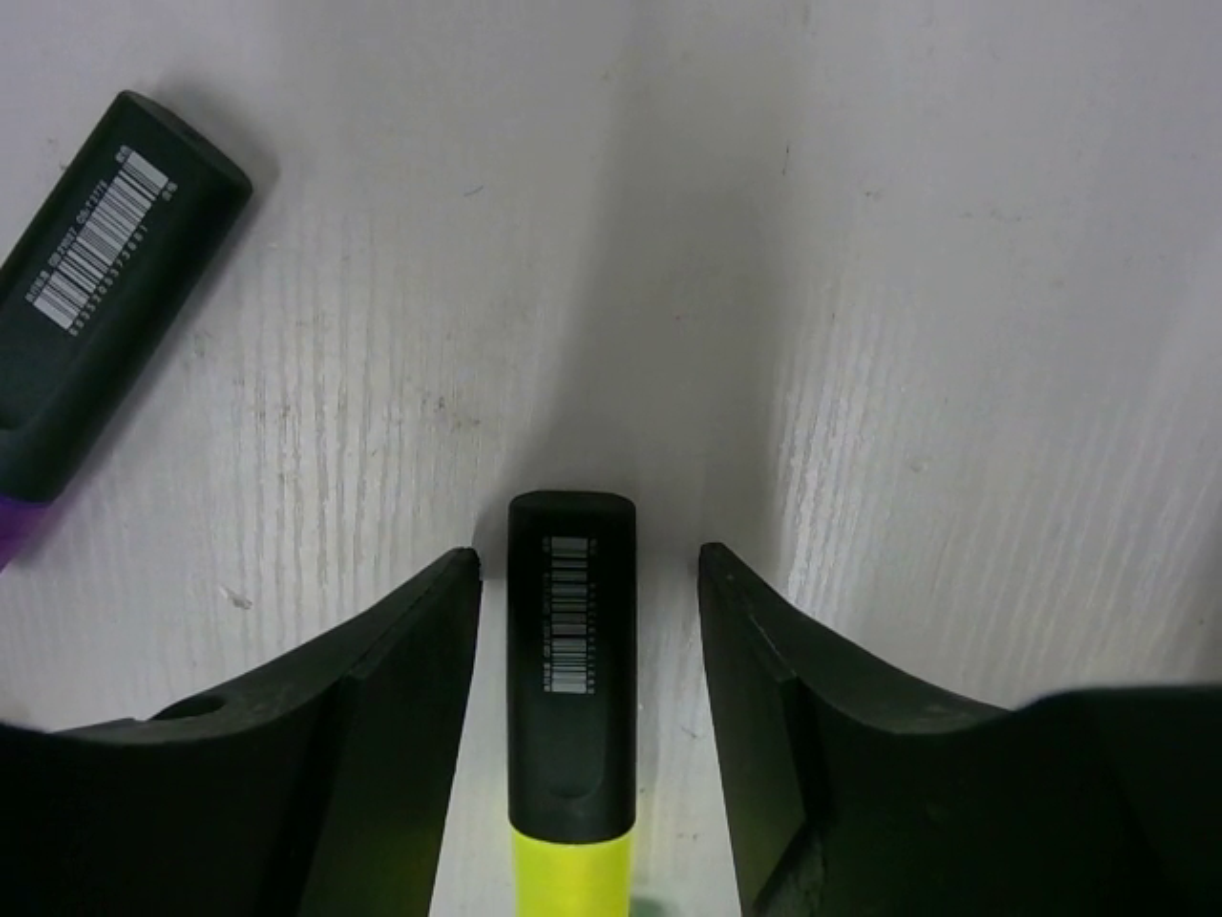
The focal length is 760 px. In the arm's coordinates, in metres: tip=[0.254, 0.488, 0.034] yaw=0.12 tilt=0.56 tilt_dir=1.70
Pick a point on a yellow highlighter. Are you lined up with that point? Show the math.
Yellow highlighter: pixel (569, 707)
Where the gripper would land: (588, 561)
Offset right in the image ≈ -0.004 m
Offset up in the image ≈ -0.027 m
Image right, in the arm's axes = (cos(yaw), sin(yaw)) = (cos(0.12), sin(0.12)) = (0.993, 0.120)
Image up, in the arm's axes = (-sin(yaw), cos(yaw)) = (-0.120, 0.993)
Move = offset right · image right + offset up · image up = -0.004 · (0.993, 0.120) + (-0.027) · (-0.120, 0.993) = (-0.001, -0.027) m
Goal = tip + move = (0.254, 0.488) + (-0.001, -0.027) = (0.253, 0.461) m
Length of the move = √((-0.001)² + (-0.027)²) = 0.027 m
Lined up (within 0.02 m)? 0.027 ≥ 0.02, so no
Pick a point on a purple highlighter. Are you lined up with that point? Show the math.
Purple highlighter: pixel (105, 268)
Where the gripper would land: (588, 561)
Offset right in the image ≈ -0.078 m
Offset up in the image ≈ 0.059 m
Image right, in the arm's axes = (cos(yaw), sin(yaw)) = (cos(0.12), sin(0.12)) = (0.993, 0.120)
Image up, in the arm's axes = (-sin(yaw), cos(yaw)) = (-0.120, 0.993)
Move = offset right · image right + offset up · image up = -0.078 · (0.993, 0.120) + 0.059 · (-0.120, 0.993) = (-0.085, 0.049) m
Goal = tip + move = (0.254, 0.488) + (-0.085, 0.049) = (0.169, 0.537) m
Length of the move = √((-0.085)² + 0.049²) = 0.098 m
Lined up (within 0.02 m)? 0.098 ≥ 0.02, so no
